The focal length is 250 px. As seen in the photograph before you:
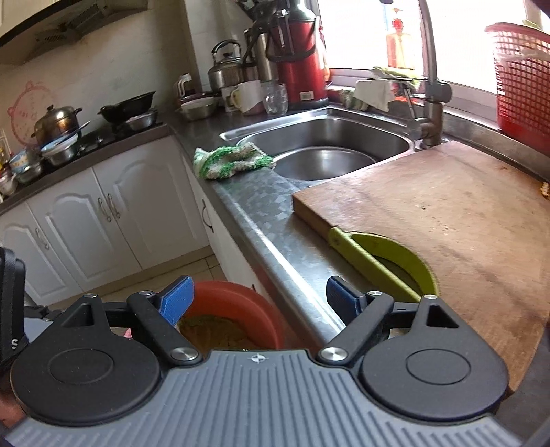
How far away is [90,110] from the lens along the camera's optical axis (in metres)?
1.130

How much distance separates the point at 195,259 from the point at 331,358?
4.359 ft

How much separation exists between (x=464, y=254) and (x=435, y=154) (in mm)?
234

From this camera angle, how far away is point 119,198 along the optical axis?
3.300 ft

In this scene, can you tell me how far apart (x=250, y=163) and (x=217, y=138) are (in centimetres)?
24.8

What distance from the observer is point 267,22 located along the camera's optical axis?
659 millimetres

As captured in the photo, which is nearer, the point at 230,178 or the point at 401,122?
the point at 230,178

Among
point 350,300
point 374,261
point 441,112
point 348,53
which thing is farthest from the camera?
point 348,53

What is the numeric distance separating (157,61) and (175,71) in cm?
13.0

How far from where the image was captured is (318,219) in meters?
0.232

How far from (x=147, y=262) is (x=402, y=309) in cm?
131.0

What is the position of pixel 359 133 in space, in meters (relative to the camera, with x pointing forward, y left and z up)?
(0.614, -0.257, 0.217)

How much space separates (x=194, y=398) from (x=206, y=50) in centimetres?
136.3

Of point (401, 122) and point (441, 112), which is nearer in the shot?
point (441, 112)

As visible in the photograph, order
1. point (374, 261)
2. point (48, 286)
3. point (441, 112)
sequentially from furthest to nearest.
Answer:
1. point (48, 286)
2. point (441, 112)
3. point (374, 261)

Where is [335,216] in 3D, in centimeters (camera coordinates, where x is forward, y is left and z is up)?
(22.3, -6.6, 0.0)

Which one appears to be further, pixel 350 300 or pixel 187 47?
pixel 187 47

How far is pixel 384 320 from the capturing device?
74 millimetres

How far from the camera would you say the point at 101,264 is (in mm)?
1103

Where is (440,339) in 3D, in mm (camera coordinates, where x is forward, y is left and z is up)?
(51, -49, -34)

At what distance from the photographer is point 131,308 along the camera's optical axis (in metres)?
0.076

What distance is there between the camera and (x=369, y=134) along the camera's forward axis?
584 mm

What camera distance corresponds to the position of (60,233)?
936 millimetres
